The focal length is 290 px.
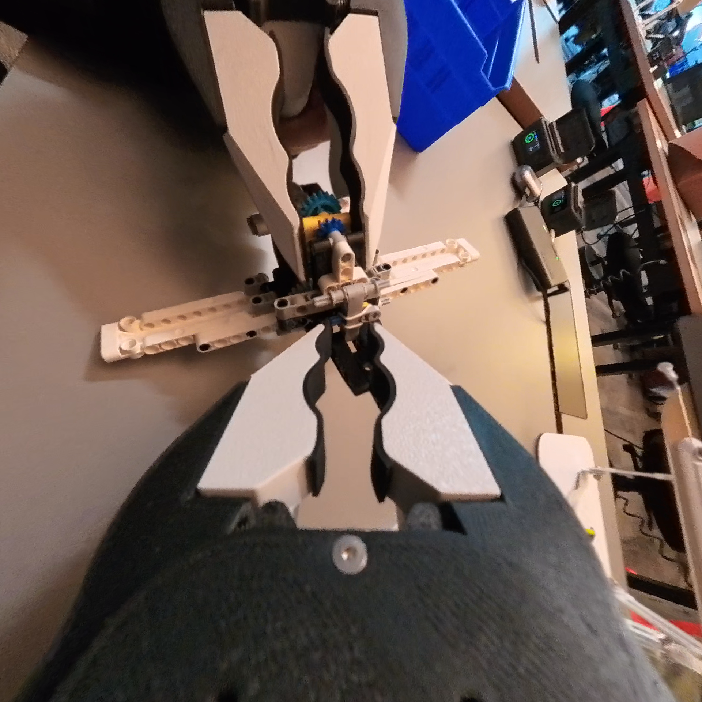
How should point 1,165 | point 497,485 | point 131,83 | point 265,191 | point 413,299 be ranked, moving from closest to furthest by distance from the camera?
point 497,485 → point 265,191 → point 1,165 → point 131,83 → point 413,299

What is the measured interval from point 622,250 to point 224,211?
2204 mm

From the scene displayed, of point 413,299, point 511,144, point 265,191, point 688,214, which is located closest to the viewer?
point 265,191

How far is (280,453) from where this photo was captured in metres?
0.07

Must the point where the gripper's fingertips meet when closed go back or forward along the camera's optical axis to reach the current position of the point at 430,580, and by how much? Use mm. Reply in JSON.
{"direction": "back", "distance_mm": 106}

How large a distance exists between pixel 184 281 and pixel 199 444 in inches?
5.60

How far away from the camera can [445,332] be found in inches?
12.47

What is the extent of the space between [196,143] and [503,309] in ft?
1.23

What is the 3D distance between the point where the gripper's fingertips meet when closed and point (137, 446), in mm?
129

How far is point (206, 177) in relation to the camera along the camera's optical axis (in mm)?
201

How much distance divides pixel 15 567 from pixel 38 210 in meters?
0.17

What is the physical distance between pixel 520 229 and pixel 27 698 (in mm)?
542

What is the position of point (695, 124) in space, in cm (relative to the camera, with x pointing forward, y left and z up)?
(205.3, -240.1, 157.6)

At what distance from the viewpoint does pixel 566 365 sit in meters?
0.48

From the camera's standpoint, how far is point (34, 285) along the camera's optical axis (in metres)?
0.14

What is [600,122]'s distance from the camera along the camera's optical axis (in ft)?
7.07

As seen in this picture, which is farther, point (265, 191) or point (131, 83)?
point (131, 83)

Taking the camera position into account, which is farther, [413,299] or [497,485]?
[413,299]

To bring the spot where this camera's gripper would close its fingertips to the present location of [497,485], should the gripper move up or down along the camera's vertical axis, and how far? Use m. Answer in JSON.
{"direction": "down", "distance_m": 0.044}

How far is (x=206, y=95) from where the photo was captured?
0.368 feet

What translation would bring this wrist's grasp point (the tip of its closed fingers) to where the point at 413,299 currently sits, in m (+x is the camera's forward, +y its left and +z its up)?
(0.146, -0.064, 0.038)

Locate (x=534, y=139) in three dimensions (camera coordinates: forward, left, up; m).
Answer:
(0.488, -0.304, 0.351)

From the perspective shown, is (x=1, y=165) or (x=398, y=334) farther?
(x=398, y=334)

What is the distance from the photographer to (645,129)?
4.841 feet

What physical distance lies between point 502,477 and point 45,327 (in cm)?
20.2

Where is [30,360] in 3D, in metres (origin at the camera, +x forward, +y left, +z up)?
(0.138, 0.150, -0.004)

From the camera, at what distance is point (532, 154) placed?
0.49 meters
